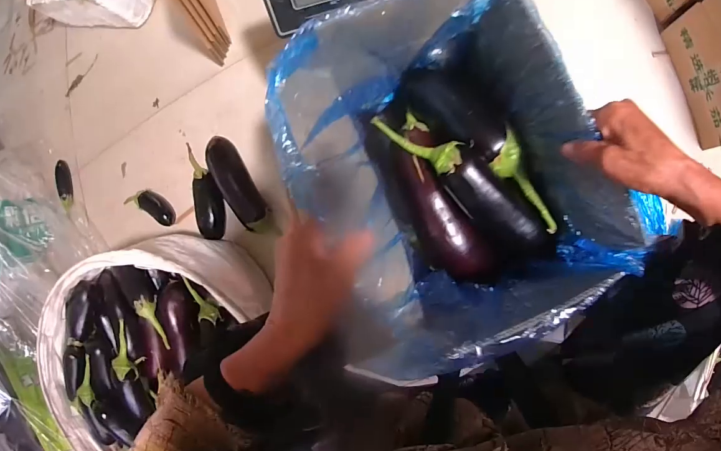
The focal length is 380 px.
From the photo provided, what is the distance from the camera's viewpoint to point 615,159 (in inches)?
9.63

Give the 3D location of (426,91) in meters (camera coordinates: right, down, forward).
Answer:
(0.081, -0.160, 0.438)

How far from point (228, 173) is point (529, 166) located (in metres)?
0.59

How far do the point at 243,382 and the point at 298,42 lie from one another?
29.3 cm

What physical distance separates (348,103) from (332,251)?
6.58 inches

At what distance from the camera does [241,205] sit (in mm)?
748

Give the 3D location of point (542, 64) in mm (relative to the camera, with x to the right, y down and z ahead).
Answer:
(165, -139, 293)

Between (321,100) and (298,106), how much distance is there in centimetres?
4.2

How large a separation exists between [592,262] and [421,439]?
25.6 cm

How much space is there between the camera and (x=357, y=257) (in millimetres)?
326

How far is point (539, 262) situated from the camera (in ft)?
1.19

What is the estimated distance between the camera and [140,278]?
2.158ft

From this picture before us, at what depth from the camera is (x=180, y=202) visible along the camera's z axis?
0.83m

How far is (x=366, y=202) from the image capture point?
1.166ft

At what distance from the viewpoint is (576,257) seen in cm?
32.9

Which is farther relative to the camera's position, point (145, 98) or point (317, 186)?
point (145, 98)

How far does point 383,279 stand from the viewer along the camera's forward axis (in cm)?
34.6

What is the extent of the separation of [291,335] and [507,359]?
0.34m

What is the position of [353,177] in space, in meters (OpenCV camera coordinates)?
(-0.006, -0.044, 0.350)
